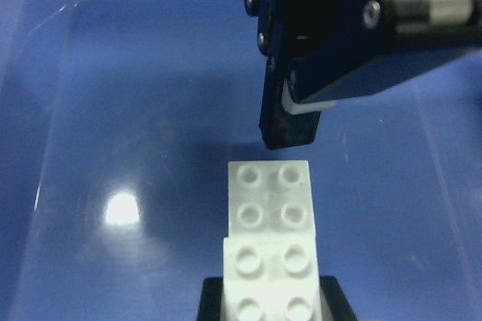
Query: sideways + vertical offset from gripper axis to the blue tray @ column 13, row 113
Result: Move 10.8 cm left and 7.1 cm up.
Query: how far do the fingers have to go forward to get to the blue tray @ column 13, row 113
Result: Roughly 3.0 cm.
